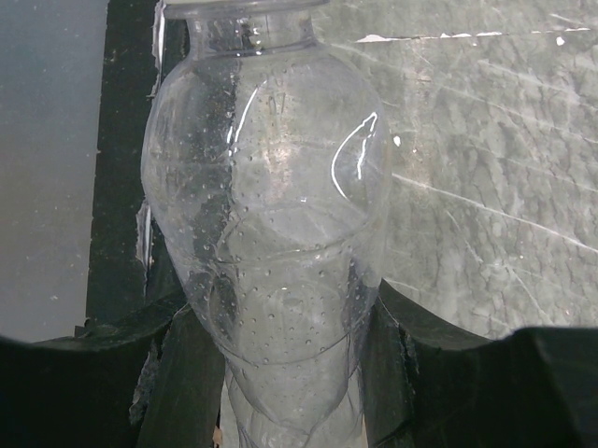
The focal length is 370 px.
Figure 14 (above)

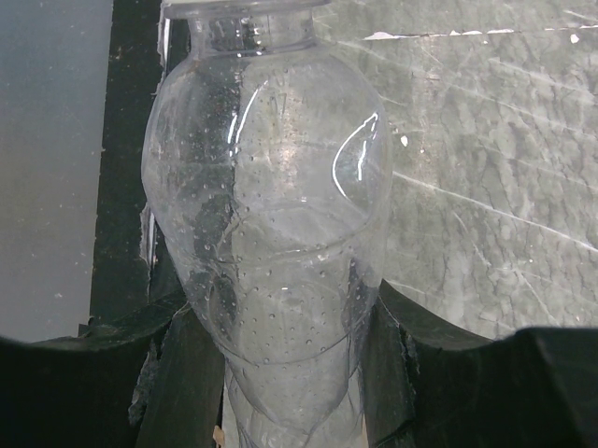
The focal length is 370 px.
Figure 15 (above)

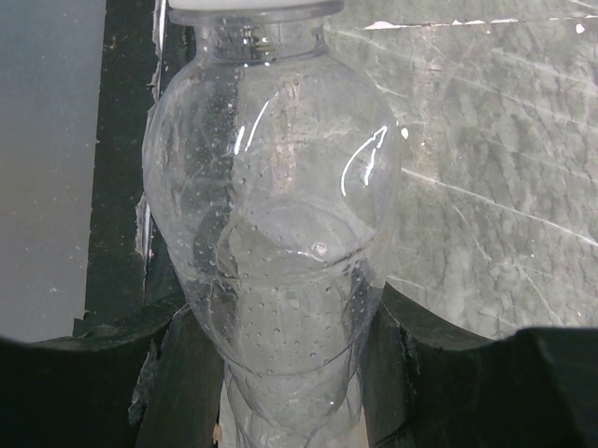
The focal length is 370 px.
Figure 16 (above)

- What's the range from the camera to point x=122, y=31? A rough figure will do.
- The depth is 31 cm.
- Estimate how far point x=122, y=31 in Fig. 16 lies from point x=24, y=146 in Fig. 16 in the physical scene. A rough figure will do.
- 13 cm or so.
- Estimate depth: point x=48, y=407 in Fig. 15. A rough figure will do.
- Point x=48, y=407 in Fig. 15 sits about 5 cm away.
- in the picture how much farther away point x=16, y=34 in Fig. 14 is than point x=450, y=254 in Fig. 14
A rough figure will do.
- Close to 7 cm.
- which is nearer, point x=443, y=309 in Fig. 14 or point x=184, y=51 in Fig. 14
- I'd say point x=443, y=309 in Fig. 14.
